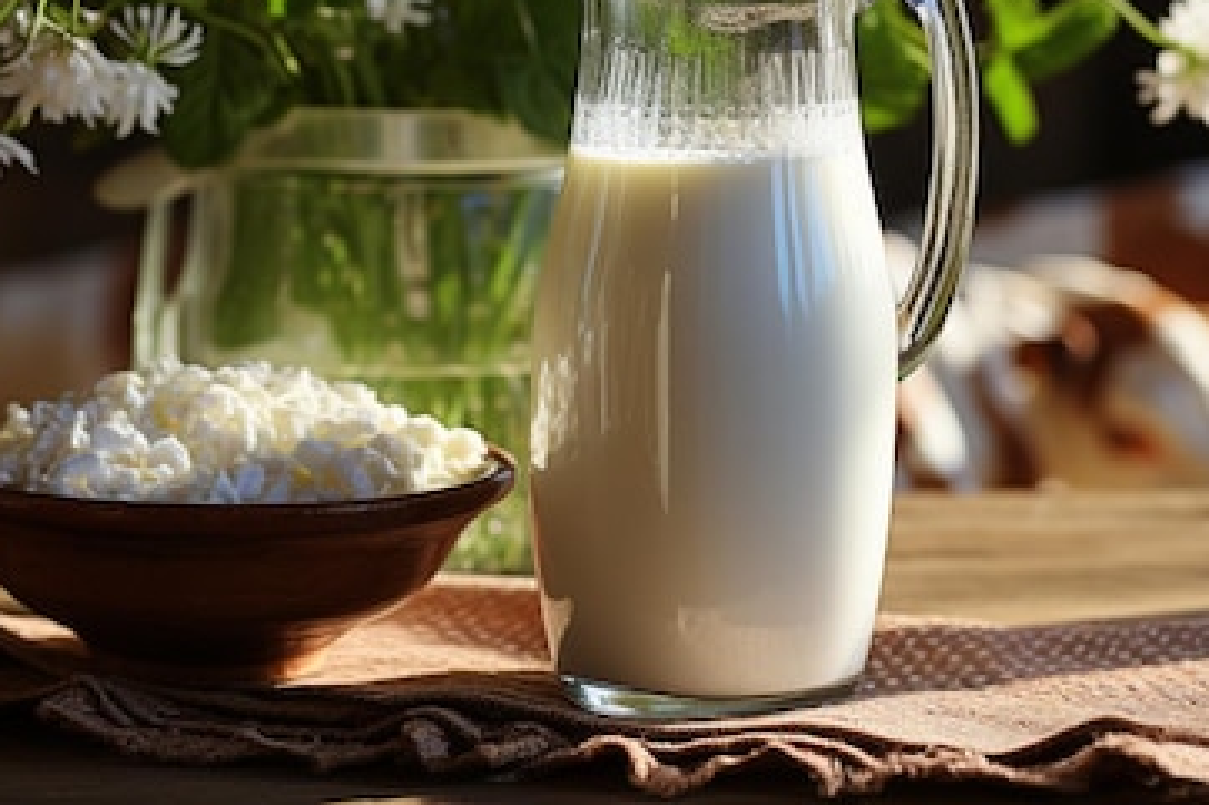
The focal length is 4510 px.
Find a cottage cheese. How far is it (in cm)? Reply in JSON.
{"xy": [225, 439], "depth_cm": 133.6}
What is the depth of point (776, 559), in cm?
131.7
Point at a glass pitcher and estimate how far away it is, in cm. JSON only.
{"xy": [729, 285], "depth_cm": 130.9}
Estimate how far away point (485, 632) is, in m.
1.457
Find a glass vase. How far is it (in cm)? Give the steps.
Pixel: (369, 272)
Opposite edges: (161, 192), (529, 335)
Size in pixels = sqrt((529 - 161)^2 + (335 - 192)^2) = 395 px
Physical size: about 13.5 cm
Depth = focal length * physical size / size in pixels = 4510 * 13.5 / 395 = 154.1 cm
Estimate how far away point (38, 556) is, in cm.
131.6
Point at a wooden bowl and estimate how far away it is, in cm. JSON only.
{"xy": [208, 566], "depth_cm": 130.7}
